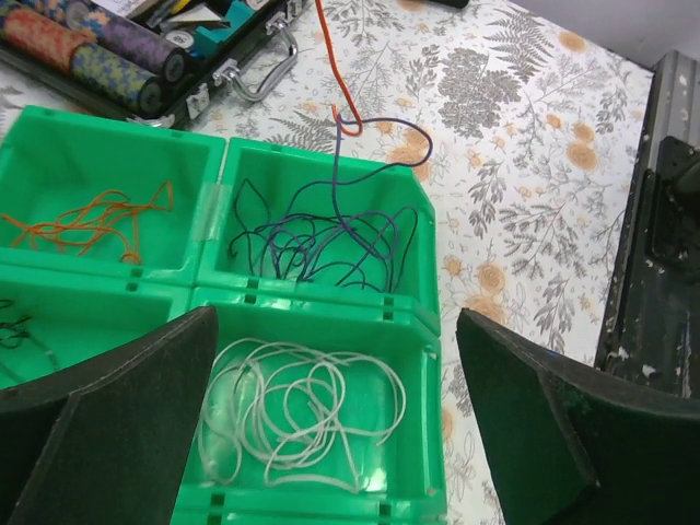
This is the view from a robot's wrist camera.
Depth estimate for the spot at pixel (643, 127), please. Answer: approx. 547 mm
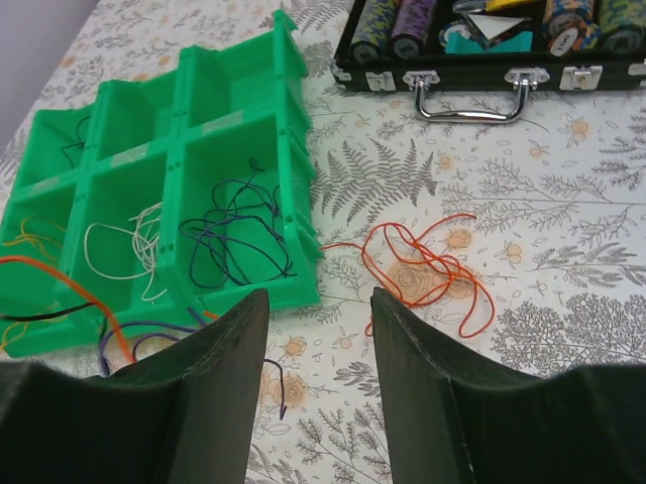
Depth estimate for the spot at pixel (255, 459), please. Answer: approx. 331 mm
